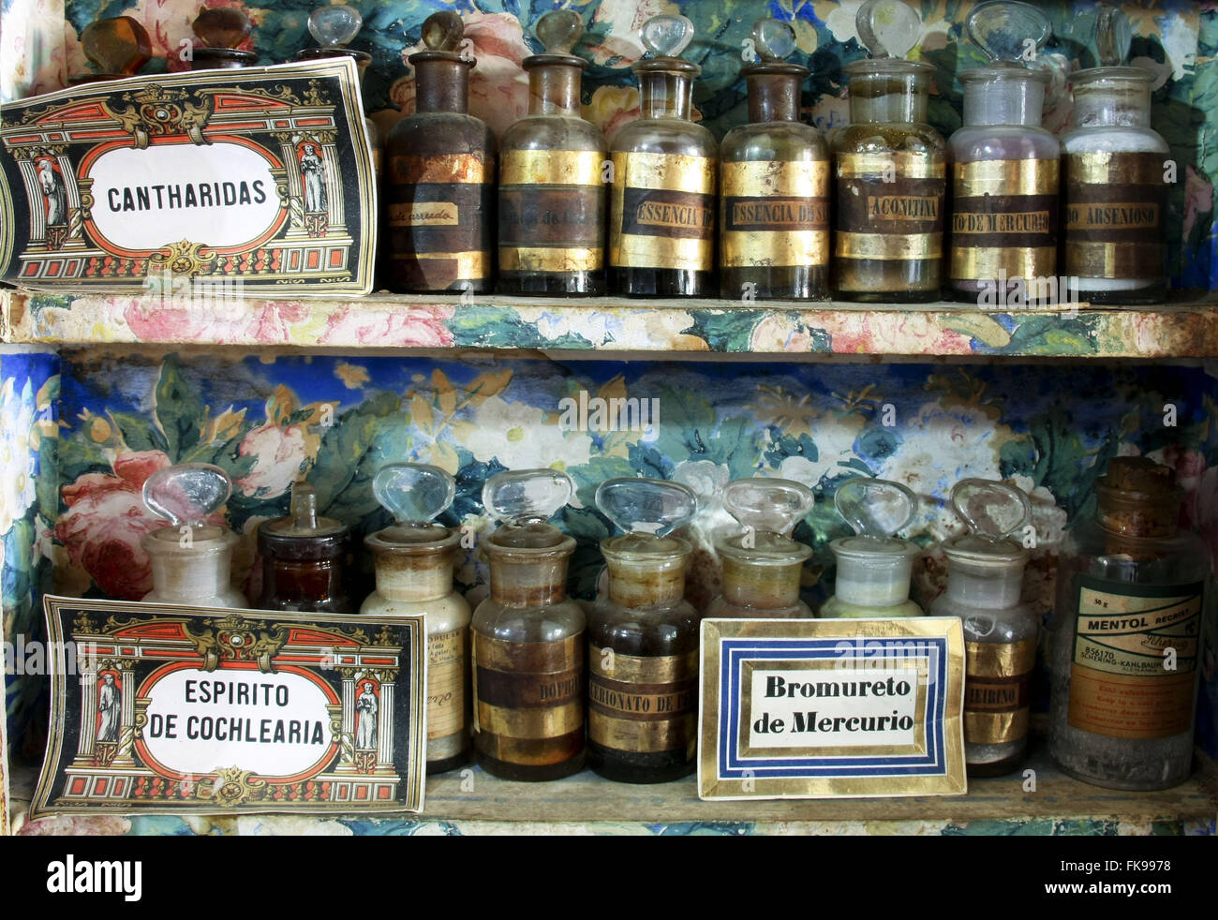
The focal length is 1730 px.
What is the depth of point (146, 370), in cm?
79.8
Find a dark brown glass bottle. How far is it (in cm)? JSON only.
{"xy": [553, 178], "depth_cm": 73.0}
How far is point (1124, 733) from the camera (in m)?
0.75
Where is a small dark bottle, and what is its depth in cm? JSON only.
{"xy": [644, 637], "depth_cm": 74.1}
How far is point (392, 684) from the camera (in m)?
0.74
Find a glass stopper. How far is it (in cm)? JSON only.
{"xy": [646, 505], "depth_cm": 76.4}
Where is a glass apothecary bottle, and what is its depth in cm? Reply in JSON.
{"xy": [1127, 635], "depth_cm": 74.5}
